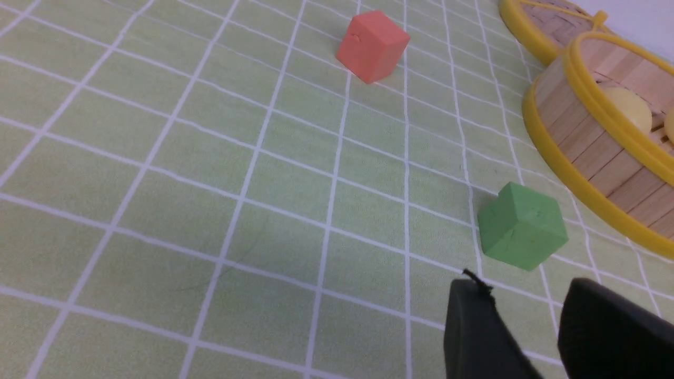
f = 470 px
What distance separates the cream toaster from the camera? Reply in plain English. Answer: I can't answer that: there isn't a cream toaster in the photo.
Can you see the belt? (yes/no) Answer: No.
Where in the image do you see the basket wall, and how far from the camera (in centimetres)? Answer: (595,157), 36.5 centimeters
